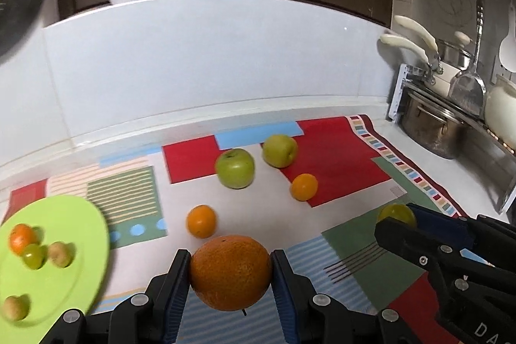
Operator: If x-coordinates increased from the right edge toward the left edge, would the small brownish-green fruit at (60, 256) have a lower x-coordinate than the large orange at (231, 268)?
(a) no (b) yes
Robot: (a) no
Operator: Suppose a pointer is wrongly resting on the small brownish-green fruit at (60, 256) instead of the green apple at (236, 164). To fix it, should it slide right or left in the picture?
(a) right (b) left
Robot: (a) right
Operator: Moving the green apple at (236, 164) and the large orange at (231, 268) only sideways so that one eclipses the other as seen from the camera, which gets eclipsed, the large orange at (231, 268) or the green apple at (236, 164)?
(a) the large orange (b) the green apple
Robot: (b) the green apple
